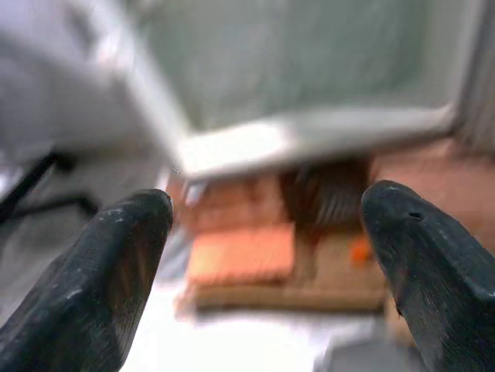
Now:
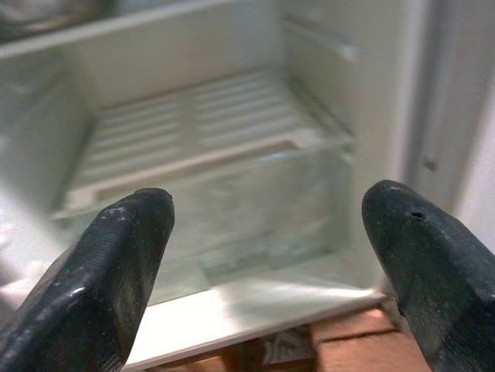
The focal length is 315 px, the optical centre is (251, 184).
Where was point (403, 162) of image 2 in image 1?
out of view
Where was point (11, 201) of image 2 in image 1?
out of view
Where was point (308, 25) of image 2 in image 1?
out of view
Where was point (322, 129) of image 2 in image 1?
out of view
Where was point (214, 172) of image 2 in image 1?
out of view
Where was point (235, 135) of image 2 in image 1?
out of view
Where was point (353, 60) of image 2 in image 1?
out of view
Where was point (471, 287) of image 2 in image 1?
on the gripper
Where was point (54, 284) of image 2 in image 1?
on the gripper
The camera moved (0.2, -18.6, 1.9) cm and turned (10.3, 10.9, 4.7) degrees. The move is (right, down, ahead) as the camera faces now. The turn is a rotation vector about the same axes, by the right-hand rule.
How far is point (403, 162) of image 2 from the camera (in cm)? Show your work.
In image 1: out of view, so can't triangulate
Depth ≈ 28.6 cm
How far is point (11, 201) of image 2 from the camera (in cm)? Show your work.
In image 1: out of view, so can't triangulate
Depth ≈ 33.4 cm
